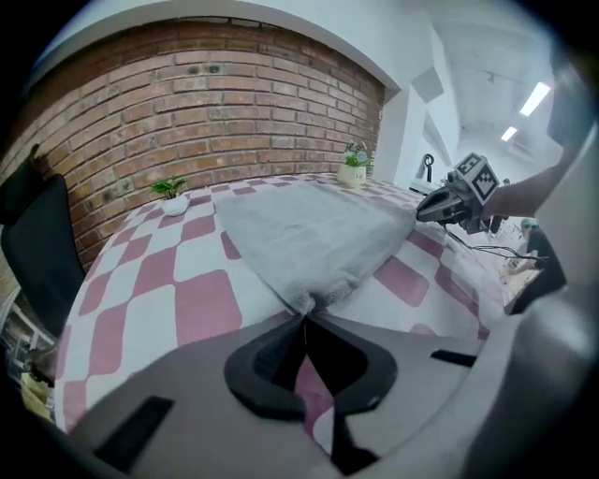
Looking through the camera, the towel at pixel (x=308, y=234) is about 21cm away.
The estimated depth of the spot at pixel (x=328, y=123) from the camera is 60cm.
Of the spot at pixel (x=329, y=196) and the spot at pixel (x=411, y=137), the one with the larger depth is the spot at pixel (x=411, y=137).
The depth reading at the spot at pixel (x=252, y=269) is 16cm.
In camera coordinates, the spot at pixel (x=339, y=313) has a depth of 13cm.
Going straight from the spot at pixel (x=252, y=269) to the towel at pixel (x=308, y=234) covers 10cm.
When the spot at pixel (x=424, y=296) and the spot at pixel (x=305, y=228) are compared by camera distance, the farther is the spot at pixel (x=305, y=228).
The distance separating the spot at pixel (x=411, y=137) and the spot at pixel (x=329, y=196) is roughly 107cm.
